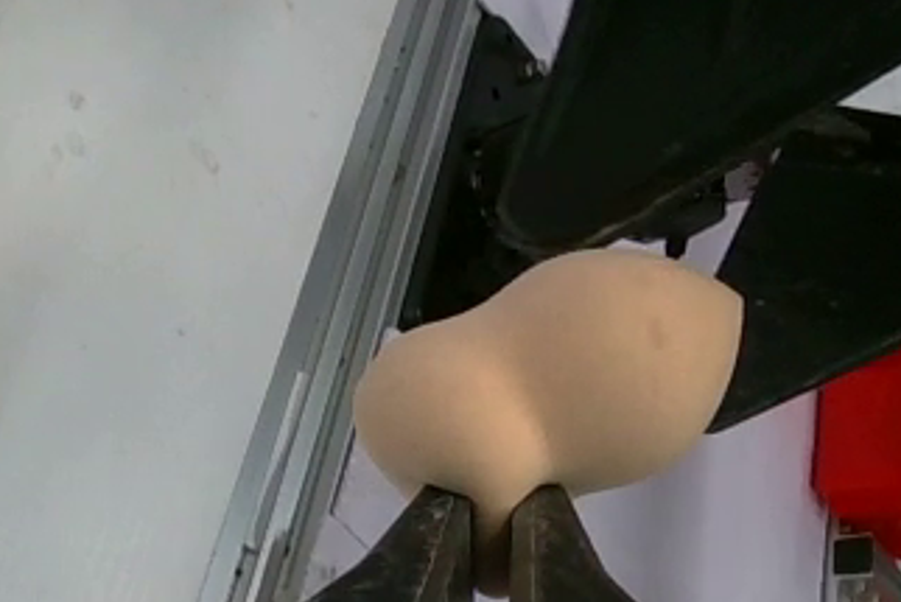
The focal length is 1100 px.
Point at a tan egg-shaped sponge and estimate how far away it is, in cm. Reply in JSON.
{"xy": [591, 371], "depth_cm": 13.9}
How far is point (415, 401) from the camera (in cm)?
13.6
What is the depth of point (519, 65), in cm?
56.9
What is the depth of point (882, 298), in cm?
20.3
